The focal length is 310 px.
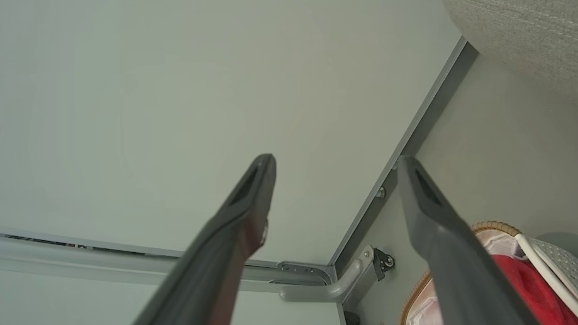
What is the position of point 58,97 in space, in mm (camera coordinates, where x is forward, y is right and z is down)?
(600, -424, -122)

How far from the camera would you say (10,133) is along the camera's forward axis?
0.63m

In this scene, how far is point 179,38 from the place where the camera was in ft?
1.85

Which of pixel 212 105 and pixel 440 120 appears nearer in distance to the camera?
pixel 212 105

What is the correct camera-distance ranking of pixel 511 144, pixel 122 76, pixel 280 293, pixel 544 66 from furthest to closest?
pixel 280 293 → pixel 122 76 → pixel 511 144 → pixel 544 66

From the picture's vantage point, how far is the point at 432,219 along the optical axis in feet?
0.25

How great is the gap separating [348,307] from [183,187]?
0.59 m

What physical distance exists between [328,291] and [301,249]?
140 millimetres

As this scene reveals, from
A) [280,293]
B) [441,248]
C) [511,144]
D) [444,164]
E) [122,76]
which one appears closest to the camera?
[441,248]

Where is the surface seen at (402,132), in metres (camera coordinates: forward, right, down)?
(0.718, 0.277, -0.071)

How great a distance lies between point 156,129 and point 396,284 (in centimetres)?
66.5

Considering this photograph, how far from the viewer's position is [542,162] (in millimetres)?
455

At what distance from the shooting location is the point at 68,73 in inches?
22.69

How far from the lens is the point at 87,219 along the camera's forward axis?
781 mm

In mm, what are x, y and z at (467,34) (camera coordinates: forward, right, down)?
(294, 188, -135)

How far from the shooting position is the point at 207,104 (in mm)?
643

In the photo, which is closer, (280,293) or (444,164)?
(444,164)

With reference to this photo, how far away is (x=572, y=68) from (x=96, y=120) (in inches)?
28.58

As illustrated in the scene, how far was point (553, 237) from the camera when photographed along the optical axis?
42.2cm

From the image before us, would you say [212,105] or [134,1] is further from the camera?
[212,105]

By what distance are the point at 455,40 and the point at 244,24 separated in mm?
432

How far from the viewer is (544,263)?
0.974ft

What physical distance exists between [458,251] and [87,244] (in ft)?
3.12
